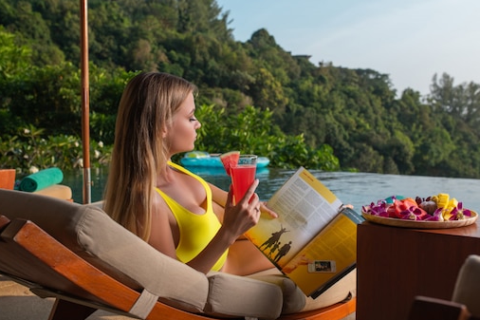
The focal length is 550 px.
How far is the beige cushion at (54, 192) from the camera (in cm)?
354.3
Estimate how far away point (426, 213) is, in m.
1.51
